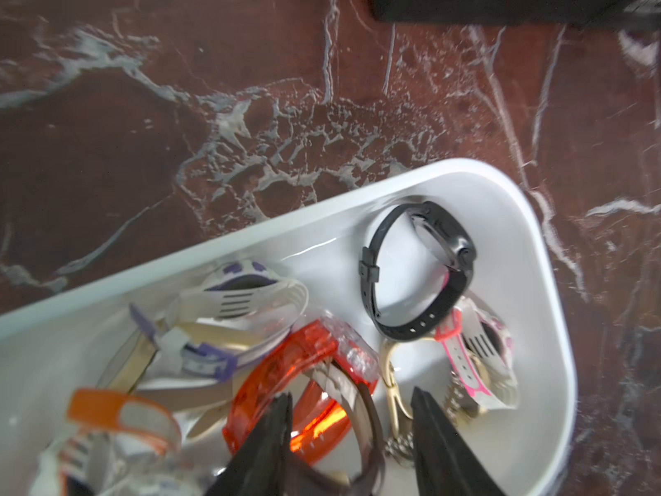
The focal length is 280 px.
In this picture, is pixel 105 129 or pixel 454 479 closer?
pixel 454 479

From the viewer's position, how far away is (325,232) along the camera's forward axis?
0.16 metres

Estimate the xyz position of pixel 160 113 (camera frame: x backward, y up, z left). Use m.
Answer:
(-0.149, 0.065, 0.086)

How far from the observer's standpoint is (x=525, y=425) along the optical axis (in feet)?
0.49

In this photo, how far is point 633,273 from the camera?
0.25 m

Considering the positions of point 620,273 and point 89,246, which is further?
point 620,273

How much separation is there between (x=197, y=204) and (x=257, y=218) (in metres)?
0.03

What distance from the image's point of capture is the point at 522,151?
0.705 ft

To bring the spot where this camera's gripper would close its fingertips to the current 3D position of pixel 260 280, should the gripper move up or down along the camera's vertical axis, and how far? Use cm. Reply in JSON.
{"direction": "up", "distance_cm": 3.5}

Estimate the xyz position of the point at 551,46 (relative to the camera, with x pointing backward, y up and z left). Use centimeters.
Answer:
(-22.4, 16.3, -19.1)

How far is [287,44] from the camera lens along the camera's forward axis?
165 mm

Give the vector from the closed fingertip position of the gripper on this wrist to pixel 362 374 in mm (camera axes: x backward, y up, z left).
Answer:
(-43, -9, -9)

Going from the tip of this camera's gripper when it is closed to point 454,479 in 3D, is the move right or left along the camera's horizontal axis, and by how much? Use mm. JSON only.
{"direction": "right", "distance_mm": 20}

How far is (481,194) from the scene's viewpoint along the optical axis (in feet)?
0.44

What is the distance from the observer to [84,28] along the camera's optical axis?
0.14 m

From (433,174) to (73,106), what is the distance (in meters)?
0.17

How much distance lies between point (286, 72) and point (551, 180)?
0.747ft

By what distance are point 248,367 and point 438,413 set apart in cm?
8.4

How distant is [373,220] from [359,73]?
0.09 metres

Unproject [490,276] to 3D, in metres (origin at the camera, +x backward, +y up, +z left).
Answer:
(-0.163, -0.016, -0.098)

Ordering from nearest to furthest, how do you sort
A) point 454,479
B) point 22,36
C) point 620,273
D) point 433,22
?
point 454,479 → point 22,36 → point 433,22 → point 620,273

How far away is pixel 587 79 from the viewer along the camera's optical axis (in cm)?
23.7

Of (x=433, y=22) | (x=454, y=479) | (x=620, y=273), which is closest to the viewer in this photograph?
(x=454, y=479)

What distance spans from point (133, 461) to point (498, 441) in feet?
0.59

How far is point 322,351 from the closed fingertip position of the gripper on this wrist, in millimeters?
37

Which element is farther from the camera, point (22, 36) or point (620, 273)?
point (620, 273)

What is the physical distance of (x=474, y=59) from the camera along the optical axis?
0.20 metres
